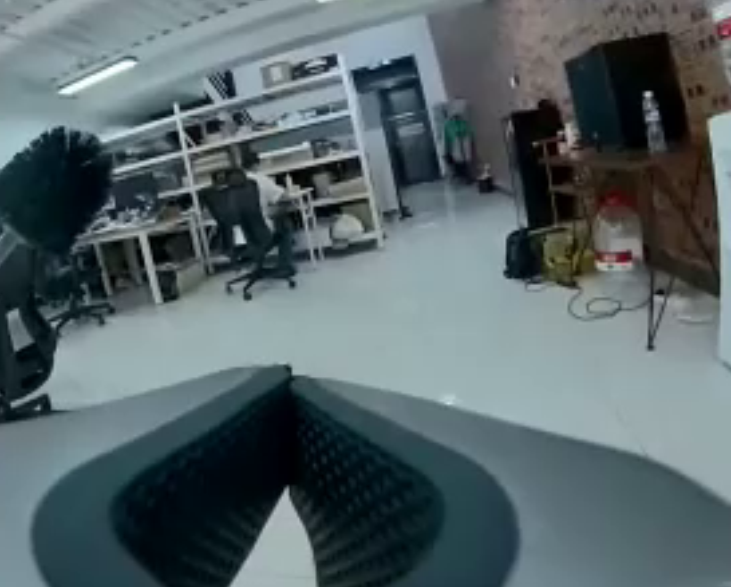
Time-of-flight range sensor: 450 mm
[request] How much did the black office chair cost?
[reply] The photo can't show what the chair cost, so I can't tell.
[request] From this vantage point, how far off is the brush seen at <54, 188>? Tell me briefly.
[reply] The distance between the lens and the brush seen at <54, 188> is 0.21 m.
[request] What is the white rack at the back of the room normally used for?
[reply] Storing things
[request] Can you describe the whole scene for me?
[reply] This is a large indoor workspace with a pale, glossy floor, seen past a pair of dark textured gripper fingers. On the left are white shelves full of items, with desks and office chairs in front of them and someone who seems to be seated there. On the right, a table with a large black box and a bottle on it stands against a brick-patterned wall, and there is a dark doorway at the back.
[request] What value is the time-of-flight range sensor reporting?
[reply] The time-of-flight range sensor is reporting 450 mm.
